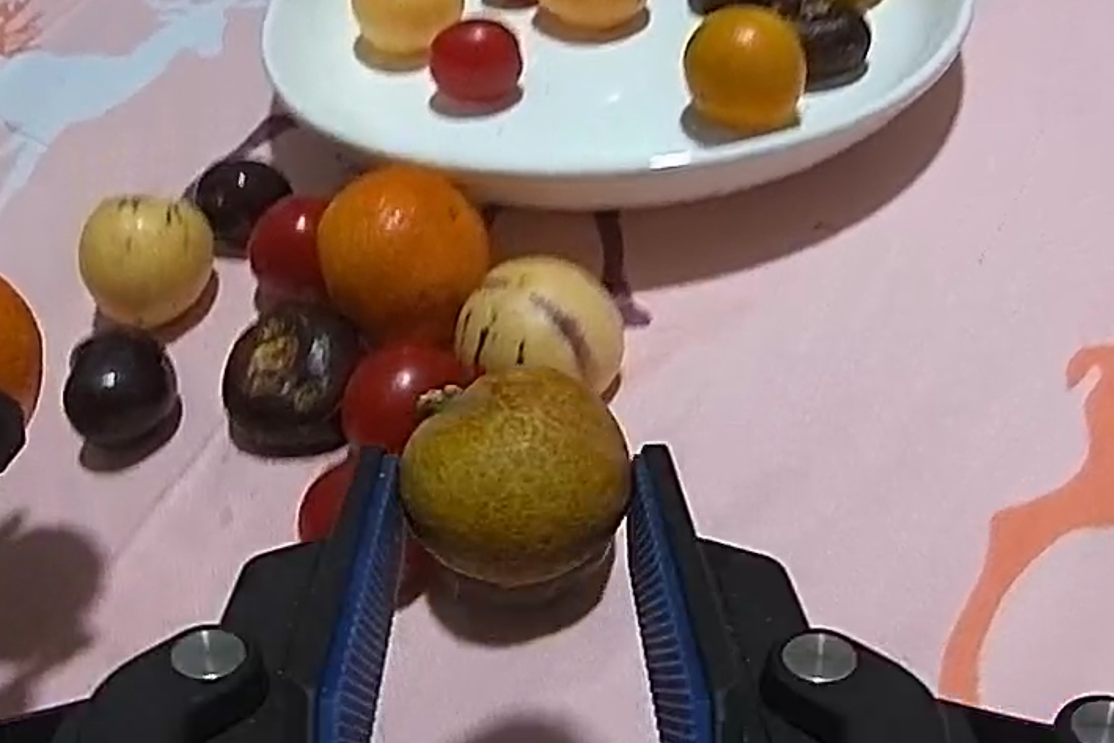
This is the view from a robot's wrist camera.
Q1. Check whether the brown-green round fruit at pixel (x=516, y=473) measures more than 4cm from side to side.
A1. No.

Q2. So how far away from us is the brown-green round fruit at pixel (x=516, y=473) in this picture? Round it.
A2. 0.11m.

